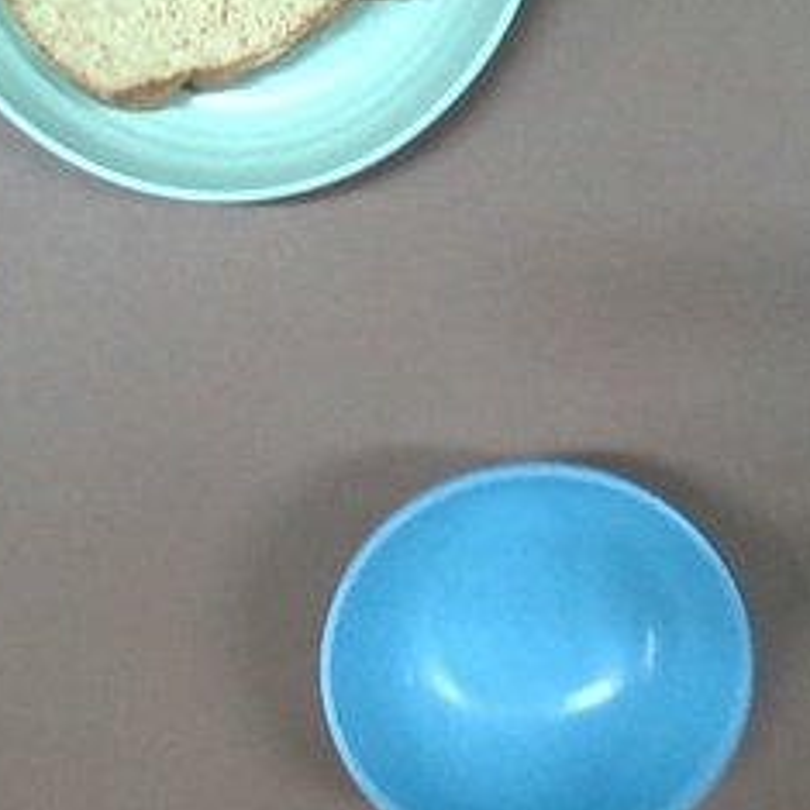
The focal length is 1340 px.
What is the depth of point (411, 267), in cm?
44.8
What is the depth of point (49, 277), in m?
0.453
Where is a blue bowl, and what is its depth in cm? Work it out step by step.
Pixel: (539, 653)
Opposite edges: (322, 666), (753, 666)
Apparent span = 753 − 322 = 431 px
Actual span ≈ 13.8 cm
Depth = focal length × actual span / apparent span = 1340 × 13.8 / 431 = 42.9 cm
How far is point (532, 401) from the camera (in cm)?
45.7
